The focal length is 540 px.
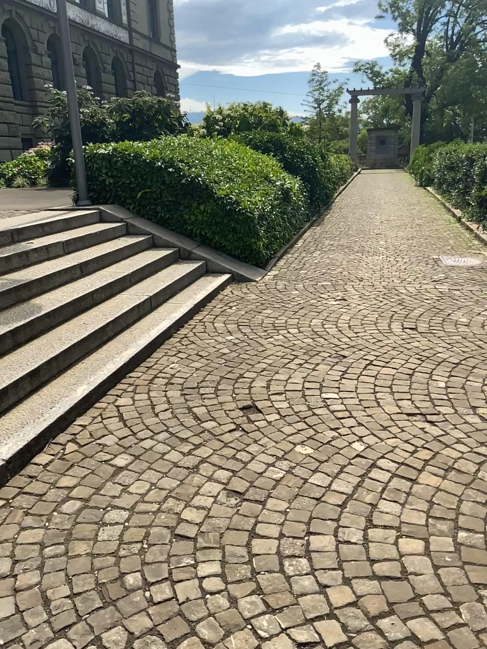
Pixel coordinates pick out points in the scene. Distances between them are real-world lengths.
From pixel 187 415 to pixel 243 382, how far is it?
55 centimetres

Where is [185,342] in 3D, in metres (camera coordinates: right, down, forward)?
(-0.46, 0.20, 4.31)

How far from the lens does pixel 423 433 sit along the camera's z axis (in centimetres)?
285

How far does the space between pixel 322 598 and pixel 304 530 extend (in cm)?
35

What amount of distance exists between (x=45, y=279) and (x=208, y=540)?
10.0 feet

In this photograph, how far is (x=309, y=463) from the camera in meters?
2.62

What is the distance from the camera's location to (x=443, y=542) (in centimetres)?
206

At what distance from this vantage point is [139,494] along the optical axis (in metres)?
2.43

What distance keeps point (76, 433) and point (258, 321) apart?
231cm

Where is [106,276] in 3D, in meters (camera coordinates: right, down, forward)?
(-1.26, -0.38, 4.99)

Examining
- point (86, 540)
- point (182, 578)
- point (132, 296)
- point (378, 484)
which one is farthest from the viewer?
point (132, 296)

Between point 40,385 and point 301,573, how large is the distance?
1.98 m

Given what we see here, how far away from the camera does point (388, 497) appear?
2.34m

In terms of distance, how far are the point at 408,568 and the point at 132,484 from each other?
4.10 feet

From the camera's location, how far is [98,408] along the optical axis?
3193mm

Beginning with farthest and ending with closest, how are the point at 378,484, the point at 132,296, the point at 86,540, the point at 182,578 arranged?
the point at 132,296
the point at 378,484
the point at 86,540
the point at 182,578

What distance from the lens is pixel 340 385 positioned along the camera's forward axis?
3479 mm

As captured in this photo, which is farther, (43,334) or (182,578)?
(43,334)

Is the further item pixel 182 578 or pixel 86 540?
pixel 86 540

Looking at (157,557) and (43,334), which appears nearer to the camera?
(157,557)

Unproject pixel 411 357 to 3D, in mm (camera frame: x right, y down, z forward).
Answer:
(1222, 291, 3916)

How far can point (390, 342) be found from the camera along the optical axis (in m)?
4.27

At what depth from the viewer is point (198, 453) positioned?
2750mm
